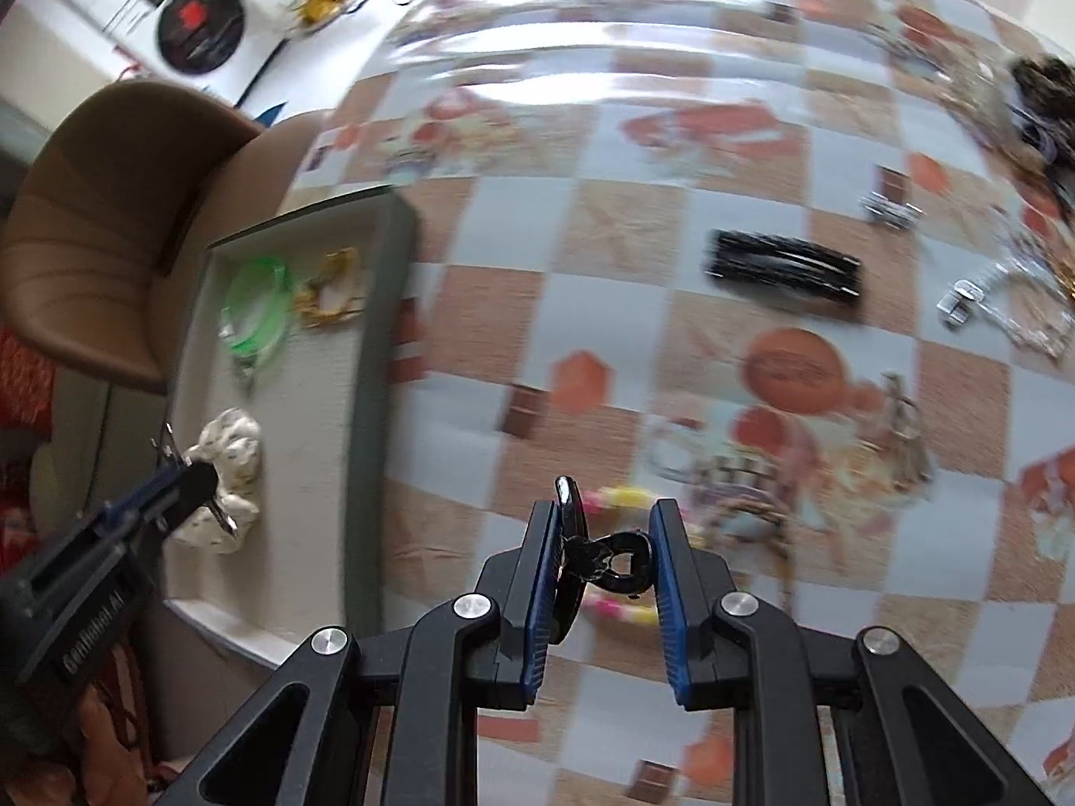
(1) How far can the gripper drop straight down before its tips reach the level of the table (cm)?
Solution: I'd estimate 9.0 cm.
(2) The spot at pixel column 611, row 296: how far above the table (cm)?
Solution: Its height is 0.0 cm.
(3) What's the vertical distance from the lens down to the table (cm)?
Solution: The camera is at 22.1 cm.
